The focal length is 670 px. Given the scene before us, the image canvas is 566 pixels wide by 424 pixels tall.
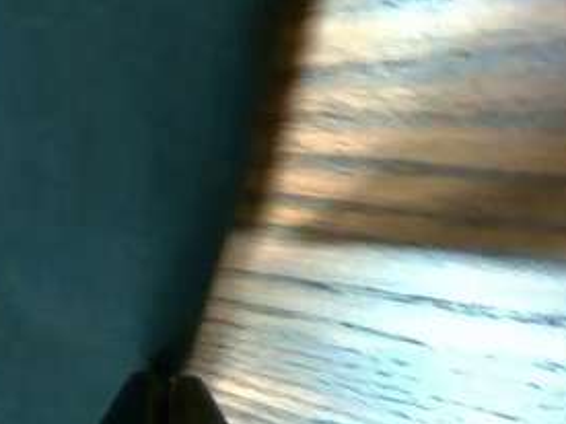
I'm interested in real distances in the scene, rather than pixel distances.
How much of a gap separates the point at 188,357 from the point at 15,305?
0.04 m

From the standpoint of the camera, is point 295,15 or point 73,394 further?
point 73,394

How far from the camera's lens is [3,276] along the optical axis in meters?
0.14

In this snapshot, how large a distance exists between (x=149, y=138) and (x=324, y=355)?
0.158 ft

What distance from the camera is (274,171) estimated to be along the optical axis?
10.8cm

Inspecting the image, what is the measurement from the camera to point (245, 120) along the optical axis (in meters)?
0.10

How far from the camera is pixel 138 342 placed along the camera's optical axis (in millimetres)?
134

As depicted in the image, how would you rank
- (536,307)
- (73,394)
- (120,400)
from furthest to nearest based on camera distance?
(73,394)
(536,307)
(120,400)

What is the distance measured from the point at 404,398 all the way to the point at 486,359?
1.6cm

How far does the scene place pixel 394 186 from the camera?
102 millimetres

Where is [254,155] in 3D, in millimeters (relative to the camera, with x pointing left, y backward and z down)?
(5, -108, -9)

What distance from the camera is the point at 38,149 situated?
0.12 metres

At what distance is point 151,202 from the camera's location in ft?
0.38

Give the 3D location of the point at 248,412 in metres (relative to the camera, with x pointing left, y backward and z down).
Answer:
(0.007, -0.135, 0.039)

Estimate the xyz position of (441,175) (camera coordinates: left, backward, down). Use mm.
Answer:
(-22, -99, -5)

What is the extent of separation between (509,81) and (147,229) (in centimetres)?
6.4

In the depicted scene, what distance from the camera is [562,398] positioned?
10.8 cm

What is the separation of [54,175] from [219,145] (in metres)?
0.04

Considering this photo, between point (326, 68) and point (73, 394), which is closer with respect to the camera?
point (326, 68)

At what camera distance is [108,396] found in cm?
14.4

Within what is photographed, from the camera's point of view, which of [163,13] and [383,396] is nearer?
[163,13]

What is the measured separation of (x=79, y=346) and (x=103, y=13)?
2.87 inches

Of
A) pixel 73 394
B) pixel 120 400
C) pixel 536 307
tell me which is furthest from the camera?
pixel 73 394
